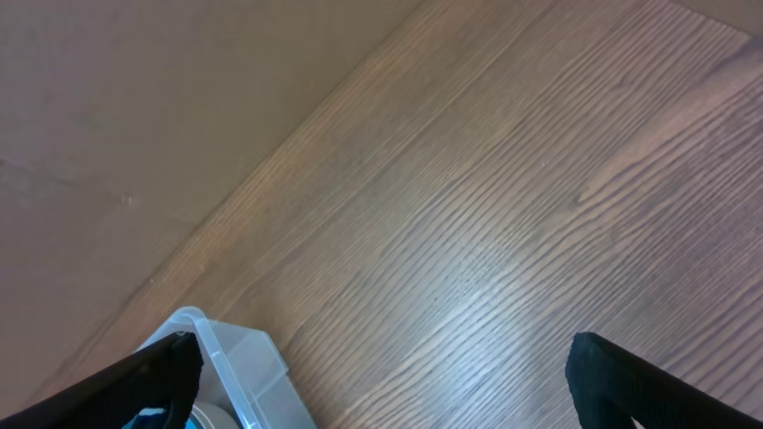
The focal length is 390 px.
gripper lateral delta to the container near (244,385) ... 13 centimetres to the left
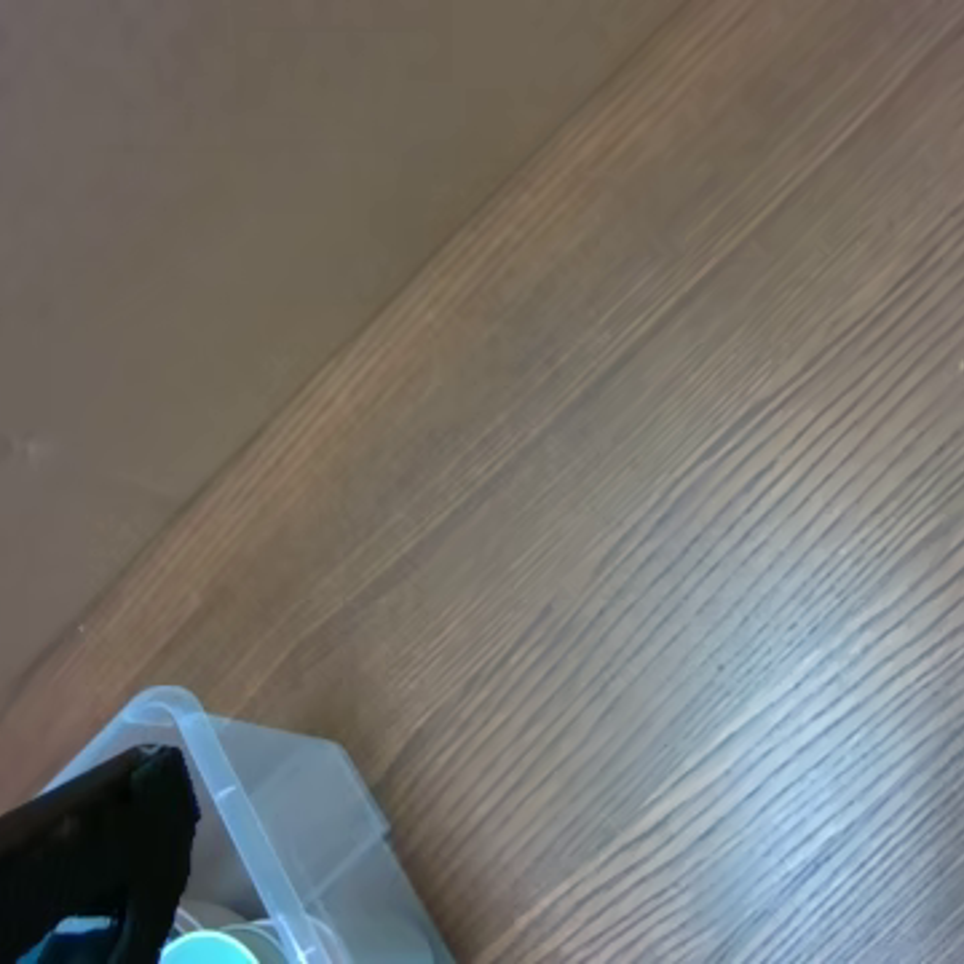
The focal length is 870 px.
gripper lateral delta to the container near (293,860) ... 14 centimetres to the left
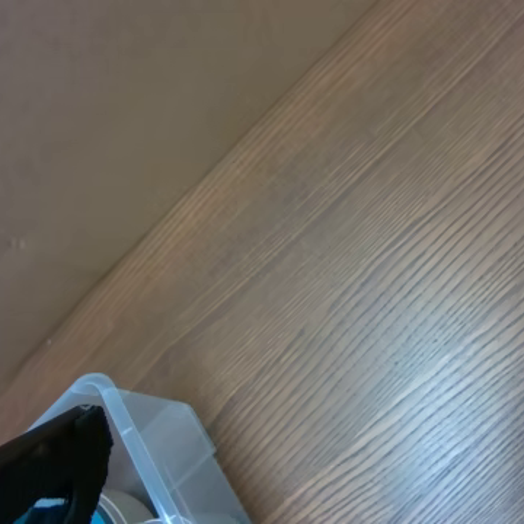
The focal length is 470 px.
gripper lateral delta to the container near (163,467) ... 14 centimetres to the left
